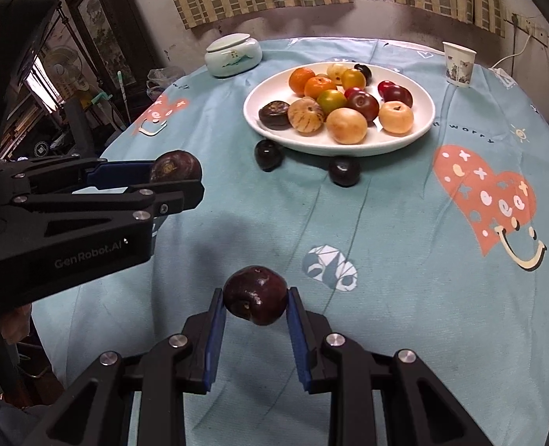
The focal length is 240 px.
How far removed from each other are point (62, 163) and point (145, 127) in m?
0.353

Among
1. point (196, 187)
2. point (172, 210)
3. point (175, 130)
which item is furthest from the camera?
point (175, 130)

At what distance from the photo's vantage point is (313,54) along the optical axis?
0.445 m

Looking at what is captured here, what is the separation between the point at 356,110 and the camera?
0.247 meters

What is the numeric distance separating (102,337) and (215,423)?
0.151 meters

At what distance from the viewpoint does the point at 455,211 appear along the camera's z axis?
183 millimetres

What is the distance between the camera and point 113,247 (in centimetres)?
6.9

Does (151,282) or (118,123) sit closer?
(151,282)

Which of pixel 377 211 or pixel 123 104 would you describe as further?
pixel 123 104

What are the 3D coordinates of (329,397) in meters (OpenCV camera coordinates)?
(0.040, 0.117, 0.128)

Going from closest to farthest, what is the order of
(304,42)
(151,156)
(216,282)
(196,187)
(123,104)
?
1. (196,187)
2. (216,282)
3. (151,156)
4. (304,42)
5. (123,104)

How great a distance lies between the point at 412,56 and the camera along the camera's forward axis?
1.270ft

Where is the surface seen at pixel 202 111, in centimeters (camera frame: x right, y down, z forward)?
(-12.4, -20.0, 38.2)

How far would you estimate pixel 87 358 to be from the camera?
167 mm

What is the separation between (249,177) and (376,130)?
163mm

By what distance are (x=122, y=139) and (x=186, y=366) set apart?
0.508 m

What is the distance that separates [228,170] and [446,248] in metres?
0.246

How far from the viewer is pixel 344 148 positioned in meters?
0.207

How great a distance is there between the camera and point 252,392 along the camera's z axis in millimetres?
138

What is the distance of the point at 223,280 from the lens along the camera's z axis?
197 millimetres

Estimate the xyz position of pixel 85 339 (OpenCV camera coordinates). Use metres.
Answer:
(-0.208, 0.128, 0.181)

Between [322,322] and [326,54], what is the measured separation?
55.9cm
